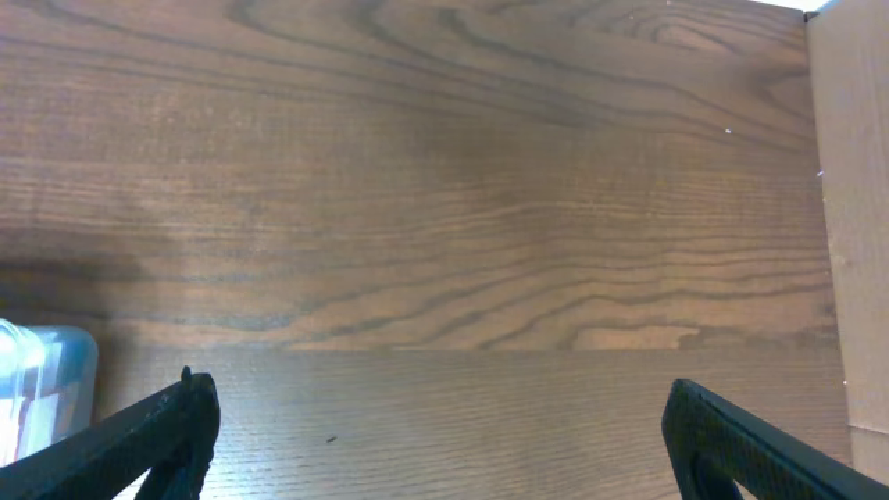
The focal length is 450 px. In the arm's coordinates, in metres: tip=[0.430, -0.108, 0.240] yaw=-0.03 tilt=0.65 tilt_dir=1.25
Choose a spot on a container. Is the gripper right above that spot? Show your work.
Container: pixel (47, 353)
Going straight down, the gripper lands at: (370, 356)
Offset right in the picture: about -0.177 m
Offset up in the picture: about 0.005 m
Picture right, in the arm's axes = (cos(yaw), sin(yaw)) = (cos(-0.03), sin(-0.03)) = (1.000, -0.030)
Picture up, in the arm's axes = (-sin(yaw), cos(yaw)) = (0.030, 1.000)
Move = offset right * picture right + offset up * picture up = -0.177 * (1.000, -0.030) + 0.005 * (0.030, 1.000) = (-0.177, 0.010) m
Goal = tip + move = (0.430, -0.108) + (-0.177, 0.010) = (0.253, -0.098) m
Distance to move = sqrt((-0.177)^2 + 0.010^2) = 0.177 m
Lined up (within 0.02 m)? 0.177 >= 0.02, so no
